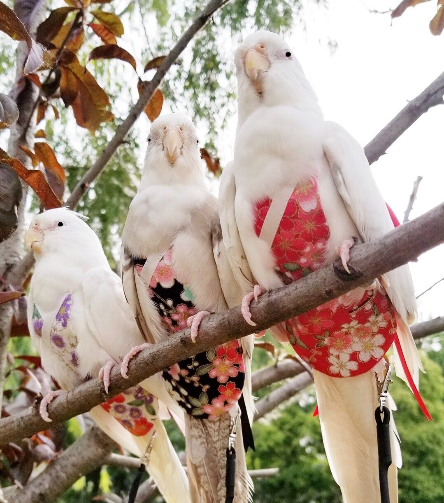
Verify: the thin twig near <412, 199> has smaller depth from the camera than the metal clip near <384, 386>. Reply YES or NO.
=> NO
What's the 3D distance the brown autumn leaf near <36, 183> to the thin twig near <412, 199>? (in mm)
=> Looks like 219 mm.
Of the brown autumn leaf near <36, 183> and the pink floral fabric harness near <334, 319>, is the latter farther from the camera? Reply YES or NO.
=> NO
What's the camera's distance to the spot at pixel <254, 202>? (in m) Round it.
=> Looks like 0.36 m.
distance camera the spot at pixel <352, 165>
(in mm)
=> The camera is 353 mm from the spot at pixel <352, 165>.
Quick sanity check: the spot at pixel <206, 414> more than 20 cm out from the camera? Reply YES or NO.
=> YES
